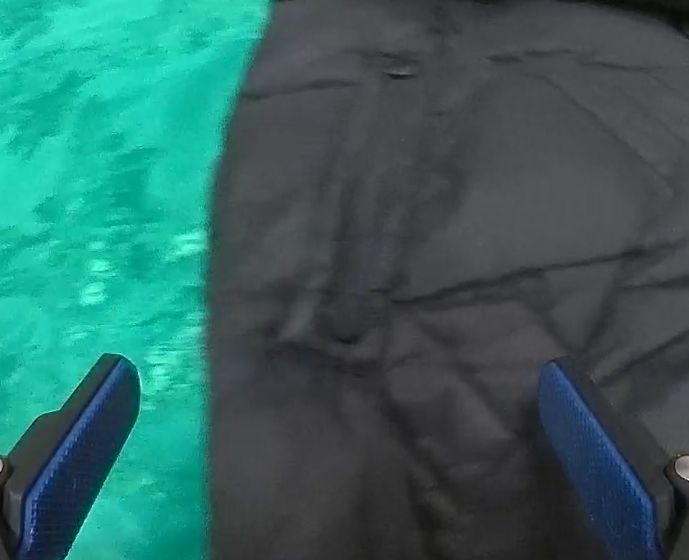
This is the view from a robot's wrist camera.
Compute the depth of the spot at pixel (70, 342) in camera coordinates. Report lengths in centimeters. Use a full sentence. The distance between the lens and the spot at pixel (70, 342) is 19.3 centimeters.
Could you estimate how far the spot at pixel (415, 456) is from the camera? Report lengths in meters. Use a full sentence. From the lens, the spot at pixel (415, 456) is about 0.136 meters away.
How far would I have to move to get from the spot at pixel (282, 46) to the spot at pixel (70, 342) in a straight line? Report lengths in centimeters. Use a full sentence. In the real scene, the spot at pixel (282, 46) and the spot at pixel (70, 342) are separated by 17.2 centimeters, point to point.
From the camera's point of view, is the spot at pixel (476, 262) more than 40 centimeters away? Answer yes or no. No.
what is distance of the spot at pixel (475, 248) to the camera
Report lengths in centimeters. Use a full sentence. In this image, the depth of the spot at pixel (475, 248) is roughly 15.6 centimeters.
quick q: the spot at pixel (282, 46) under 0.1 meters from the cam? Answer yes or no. No.
